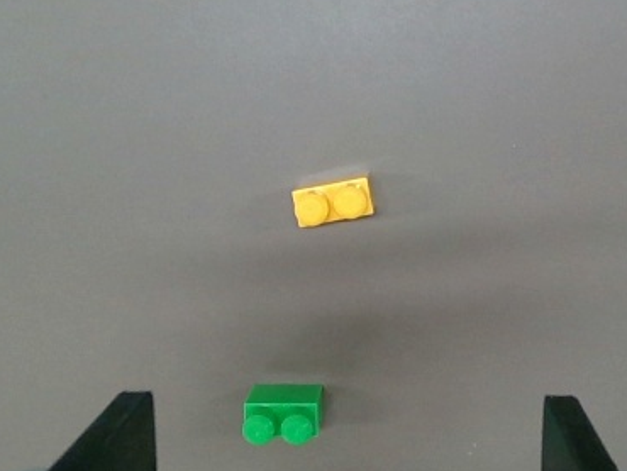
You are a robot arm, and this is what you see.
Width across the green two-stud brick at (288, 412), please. Around 64 mm.
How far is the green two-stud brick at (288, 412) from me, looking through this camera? Around 560 mm.
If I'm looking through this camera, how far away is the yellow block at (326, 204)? Around 534 mm.
